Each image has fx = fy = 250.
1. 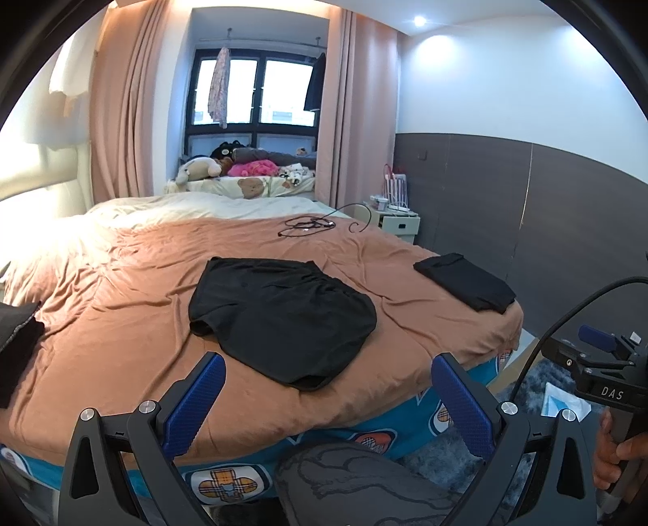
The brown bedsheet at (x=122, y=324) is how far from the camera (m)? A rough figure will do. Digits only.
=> 0.4
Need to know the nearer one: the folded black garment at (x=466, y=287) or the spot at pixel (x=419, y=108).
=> folded black garment at (x=466, y=287)
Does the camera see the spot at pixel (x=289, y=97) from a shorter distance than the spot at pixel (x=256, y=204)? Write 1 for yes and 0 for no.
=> 0
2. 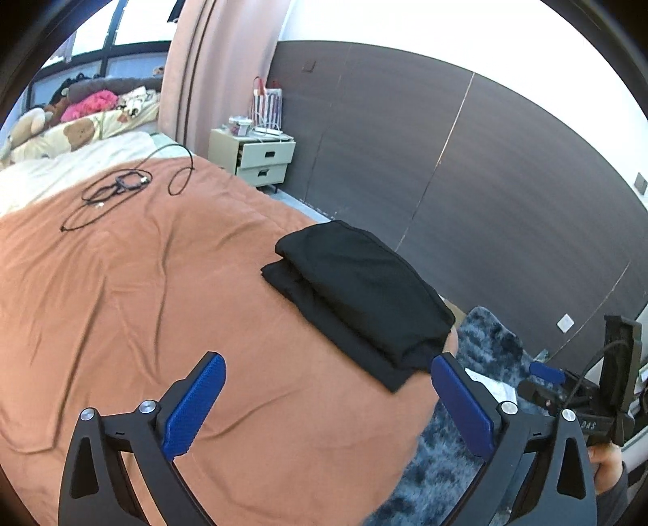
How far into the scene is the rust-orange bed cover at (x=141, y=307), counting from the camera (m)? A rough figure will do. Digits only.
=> 0.3
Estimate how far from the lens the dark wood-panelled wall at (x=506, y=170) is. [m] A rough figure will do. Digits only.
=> 0.8
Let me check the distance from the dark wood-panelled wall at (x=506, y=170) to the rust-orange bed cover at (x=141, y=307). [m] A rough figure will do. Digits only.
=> 1.3
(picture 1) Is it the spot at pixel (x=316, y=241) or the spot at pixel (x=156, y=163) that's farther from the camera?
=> spot at pixel (x=156, y=163)
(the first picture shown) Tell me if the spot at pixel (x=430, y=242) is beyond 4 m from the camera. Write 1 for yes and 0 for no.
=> 0
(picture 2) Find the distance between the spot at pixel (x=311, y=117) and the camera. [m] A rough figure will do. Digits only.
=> 1.3
